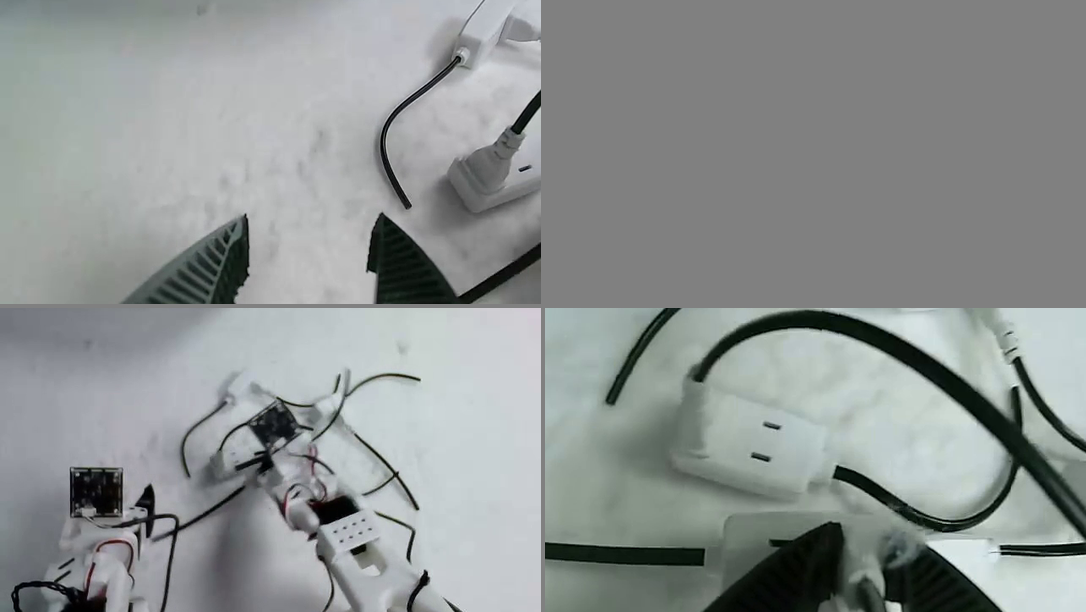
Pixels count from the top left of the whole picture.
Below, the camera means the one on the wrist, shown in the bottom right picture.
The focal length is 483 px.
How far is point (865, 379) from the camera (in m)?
0.201
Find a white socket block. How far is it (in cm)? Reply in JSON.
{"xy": [751, 540], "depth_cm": 14.5}
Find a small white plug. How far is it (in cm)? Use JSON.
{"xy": [877, 553], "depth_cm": 12.4}
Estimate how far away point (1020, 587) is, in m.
0.189
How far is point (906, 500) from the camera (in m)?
0.190
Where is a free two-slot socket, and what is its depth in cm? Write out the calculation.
Pixel: (762, 444)
Edge pixels: (679, 422), (821, 470)
Apparent size = √((821 − 679)² + (470 − 422)²) = 150 px
Actual size ≈ 4.9 cm
Depth = focal length × actual size / apparent size = 483 × 4.9 / 150 = 15.8 cm
